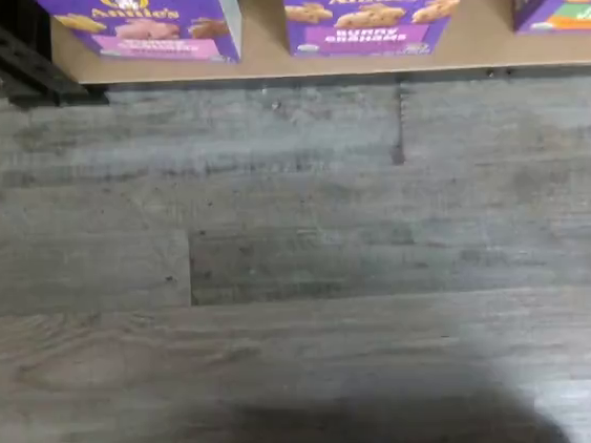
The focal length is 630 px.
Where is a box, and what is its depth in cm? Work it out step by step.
Pixel: (323, 26)
Endpoints: (288, 27), (445, 27)
Span in the image = 445 - 288 = 157 px
Actual span ≈ 13.6 cm
Distance = focal length · actual span / span in the image = 630 · 13.6 / 157 = 54.6 cm
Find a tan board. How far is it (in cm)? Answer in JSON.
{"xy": [477, 41], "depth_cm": 62.3}
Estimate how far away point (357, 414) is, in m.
0.690
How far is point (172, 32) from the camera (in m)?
0.528
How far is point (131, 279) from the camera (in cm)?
70.0
